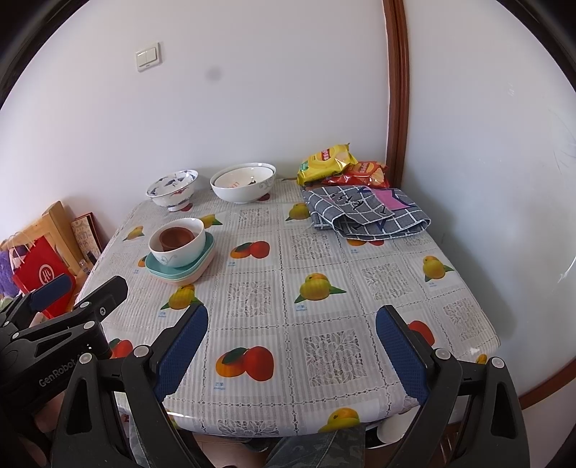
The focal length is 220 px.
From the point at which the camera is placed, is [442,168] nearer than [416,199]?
Yes

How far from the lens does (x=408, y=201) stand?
1.656 feet

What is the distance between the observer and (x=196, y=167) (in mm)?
684

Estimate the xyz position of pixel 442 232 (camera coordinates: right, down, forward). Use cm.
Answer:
(45.0, -4.0, 55.4)

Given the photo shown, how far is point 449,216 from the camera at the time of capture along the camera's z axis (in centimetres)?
51.3

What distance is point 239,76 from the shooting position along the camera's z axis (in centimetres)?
51.9

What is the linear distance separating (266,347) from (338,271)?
0.191m

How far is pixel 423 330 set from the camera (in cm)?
28.6

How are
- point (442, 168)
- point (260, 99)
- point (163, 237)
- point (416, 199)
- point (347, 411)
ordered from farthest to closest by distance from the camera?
point (416, 199)
point (260, 99)
point (442, 168)
point (163, 237)
point (347, 411)

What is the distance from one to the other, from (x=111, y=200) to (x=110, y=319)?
62.7 centimetres

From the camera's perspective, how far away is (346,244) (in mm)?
453

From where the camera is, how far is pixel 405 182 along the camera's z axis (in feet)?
2.352

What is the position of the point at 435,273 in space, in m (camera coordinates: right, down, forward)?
(0.281, 0.055, 0.370)

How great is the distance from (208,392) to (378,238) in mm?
424

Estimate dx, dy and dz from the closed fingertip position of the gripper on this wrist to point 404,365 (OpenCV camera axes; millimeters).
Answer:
(47, 15, -52)

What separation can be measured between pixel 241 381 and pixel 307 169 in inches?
21.86

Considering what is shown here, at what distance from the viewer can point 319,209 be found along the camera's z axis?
0.468 m

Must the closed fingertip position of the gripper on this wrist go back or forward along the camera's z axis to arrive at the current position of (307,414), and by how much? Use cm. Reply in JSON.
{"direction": "forward", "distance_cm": 8.7}

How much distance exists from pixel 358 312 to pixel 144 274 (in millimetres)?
447

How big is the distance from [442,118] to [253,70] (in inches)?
22.45

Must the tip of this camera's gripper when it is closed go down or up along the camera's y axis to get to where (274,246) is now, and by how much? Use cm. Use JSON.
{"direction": "up", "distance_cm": 3.4}

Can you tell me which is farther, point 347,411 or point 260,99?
point 260,99

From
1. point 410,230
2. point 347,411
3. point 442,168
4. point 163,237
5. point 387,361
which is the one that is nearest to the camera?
point 347,411

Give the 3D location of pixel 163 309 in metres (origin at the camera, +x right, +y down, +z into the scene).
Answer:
(-0.236, 0.116, 0.345)

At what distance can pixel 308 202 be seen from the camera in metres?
0.538

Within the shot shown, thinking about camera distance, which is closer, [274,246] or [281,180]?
[274,246]

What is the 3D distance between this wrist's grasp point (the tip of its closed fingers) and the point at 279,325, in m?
0.209
